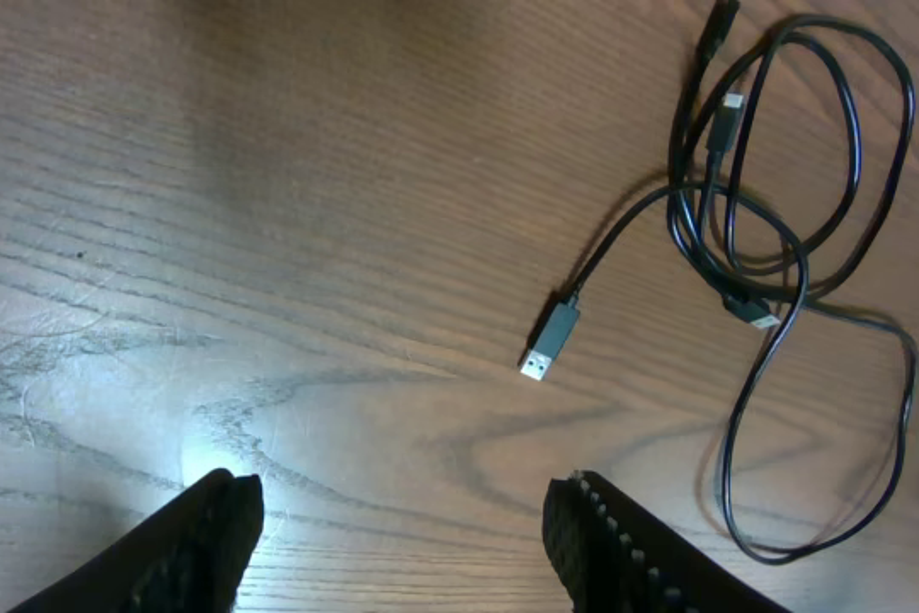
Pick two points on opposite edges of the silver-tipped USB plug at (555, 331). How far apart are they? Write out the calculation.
Real size ≈ 4.6 cm
Edge pixels: (529, 376), (577, 295)
Size in pixels = √((577 - 529)² + (376 - 295)²) = 94 px
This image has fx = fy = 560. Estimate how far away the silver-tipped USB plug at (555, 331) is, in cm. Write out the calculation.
Depth = focal length × real size / size in pixels = 560 × 4.6 / 94 = 27.4 cm
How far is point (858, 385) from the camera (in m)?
0.379
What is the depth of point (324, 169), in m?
0.215
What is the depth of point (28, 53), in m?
0.174
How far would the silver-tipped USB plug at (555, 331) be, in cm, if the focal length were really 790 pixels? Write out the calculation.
Depth = focal length × real size / size in pixels = 790 × 4.6 / 94 = 38.7 cm
